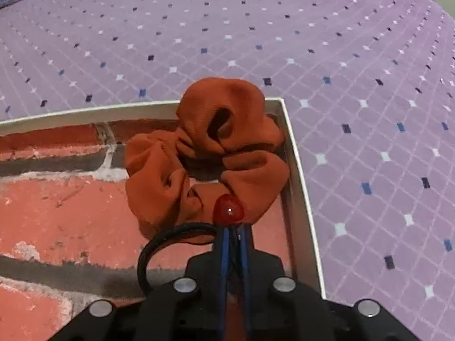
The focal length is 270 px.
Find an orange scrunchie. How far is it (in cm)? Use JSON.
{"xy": [225, 124], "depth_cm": 13.4}
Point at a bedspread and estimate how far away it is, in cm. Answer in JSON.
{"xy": [445, 200], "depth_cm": 15.4}
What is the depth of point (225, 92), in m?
0.128
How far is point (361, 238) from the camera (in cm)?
14.5
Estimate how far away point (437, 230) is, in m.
0.142
